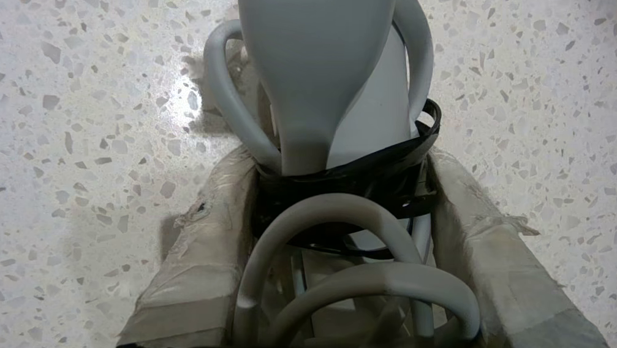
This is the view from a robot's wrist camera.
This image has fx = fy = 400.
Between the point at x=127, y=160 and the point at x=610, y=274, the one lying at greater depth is the point at x=610, y=274.
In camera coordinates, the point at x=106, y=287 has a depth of 13.3cm.
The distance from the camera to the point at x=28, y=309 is 13.1cm.
